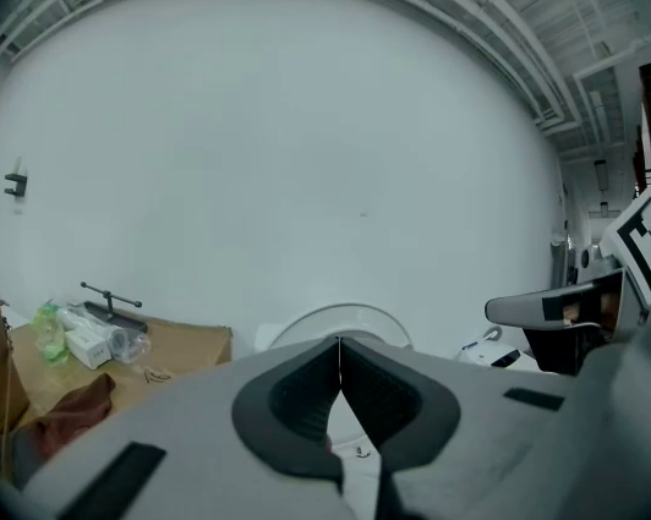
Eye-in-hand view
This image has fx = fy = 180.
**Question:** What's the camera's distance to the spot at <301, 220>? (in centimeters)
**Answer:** 53.9

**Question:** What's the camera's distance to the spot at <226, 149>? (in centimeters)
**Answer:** 46.7

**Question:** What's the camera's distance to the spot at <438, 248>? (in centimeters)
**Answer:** 66.0

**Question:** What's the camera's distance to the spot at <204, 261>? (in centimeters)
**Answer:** 48.6

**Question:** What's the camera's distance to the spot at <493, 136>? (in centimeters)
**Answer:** 72.7

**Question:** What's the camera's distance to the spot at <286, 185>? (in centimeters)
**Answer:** 51.9

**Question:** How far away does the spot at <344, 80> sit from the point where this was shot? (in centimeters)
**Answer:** 51.6

